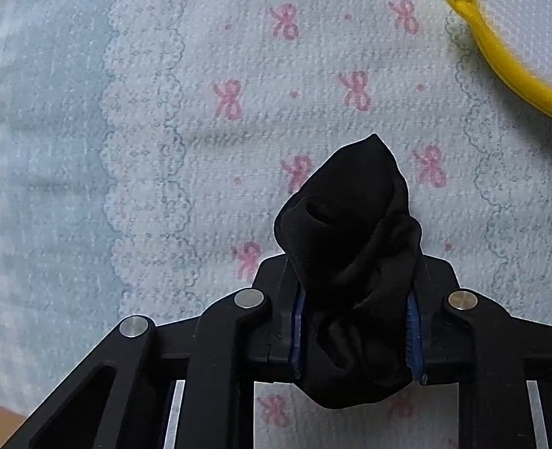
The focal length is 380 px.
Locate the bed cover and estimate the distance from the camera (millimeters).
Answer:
(170, 30), 142 millimeters

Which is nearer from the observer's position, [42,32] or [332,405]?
[332,405]

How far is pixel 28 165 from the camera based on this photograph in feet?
0.496

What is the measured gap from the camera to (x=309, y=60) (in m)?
0.136

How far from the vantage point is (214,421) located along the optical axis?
0.058m

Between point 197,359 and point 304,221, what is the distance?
0.042 metres

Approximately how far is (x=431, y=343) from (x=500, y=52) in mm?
102

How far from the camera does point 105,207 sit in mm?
148

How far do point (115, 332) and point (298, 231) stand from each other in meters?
0.050

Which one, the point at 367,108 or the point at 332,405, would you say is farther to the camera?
the point at 367,108

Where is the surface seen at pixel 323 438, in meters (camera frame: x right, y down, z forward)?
(0.014, 0.090, 0.141)

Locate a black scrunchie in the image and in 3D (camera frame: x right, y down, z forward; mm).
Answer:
[350,248], at (18, 6, 95)

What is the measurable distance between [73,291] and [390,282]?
0.433ft

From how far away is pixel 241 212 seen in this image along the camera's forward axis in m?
0.141

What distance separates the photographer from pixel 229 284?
143 mm

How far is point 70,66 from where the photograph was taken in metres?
0.147

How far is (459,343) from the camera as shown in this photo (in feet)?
0.238

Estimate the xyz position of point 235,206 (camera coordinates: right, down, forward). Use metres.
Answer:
(-0.015, -0.006, 0.142)
